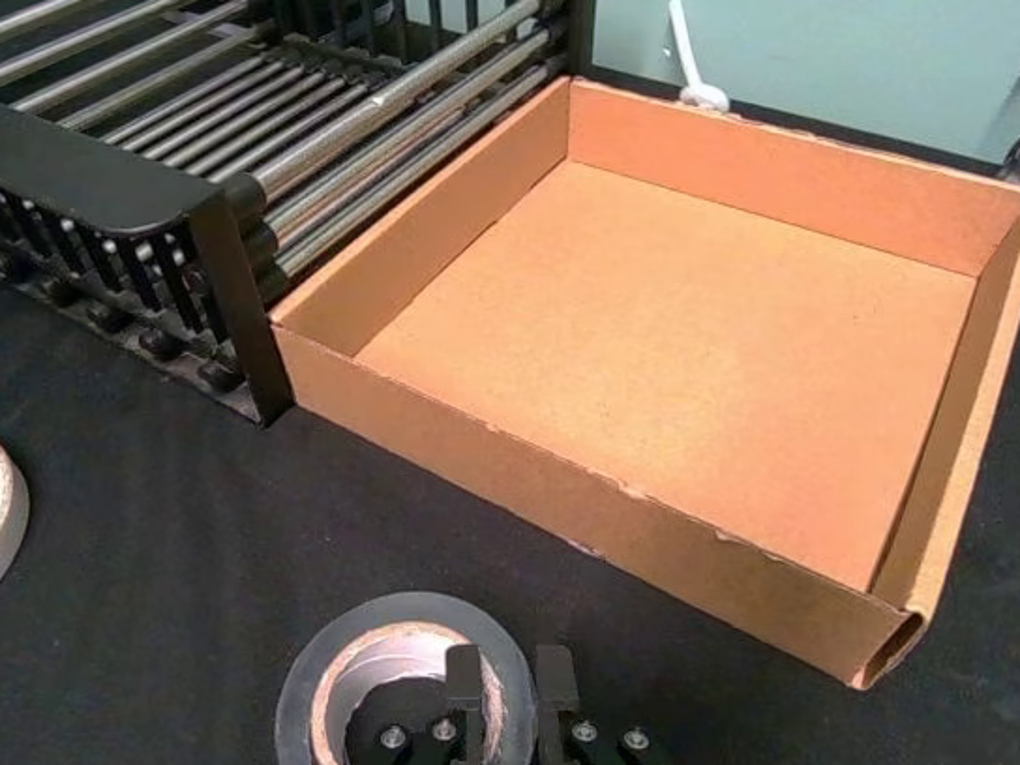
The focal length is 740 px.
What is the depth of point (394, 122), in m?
0.281
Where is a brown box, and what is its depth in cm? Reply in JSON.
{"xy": [700, 340], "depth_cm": 28.0}
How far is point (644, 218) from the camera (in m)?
0.333
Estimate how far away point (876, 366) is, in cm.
26.6
